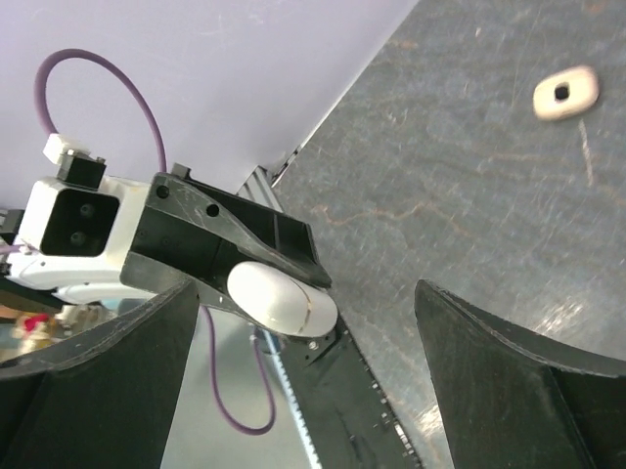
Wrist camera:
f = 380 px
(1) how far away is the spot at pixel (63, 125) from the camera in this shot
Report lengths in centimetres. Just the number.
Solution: 58.8
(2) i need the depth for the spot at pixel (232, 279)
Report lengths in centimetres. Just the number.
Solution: 18.4
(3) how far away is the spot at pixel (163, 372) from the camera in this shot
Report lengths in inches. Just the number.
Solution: 4.5
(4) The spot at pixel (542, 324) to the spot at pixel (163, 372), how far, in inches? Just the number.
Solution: 13.2
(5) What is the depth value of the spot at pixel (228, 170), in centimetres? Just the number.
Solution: 74.5
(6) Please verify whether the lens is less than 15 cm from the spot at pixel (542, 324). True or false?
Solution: false
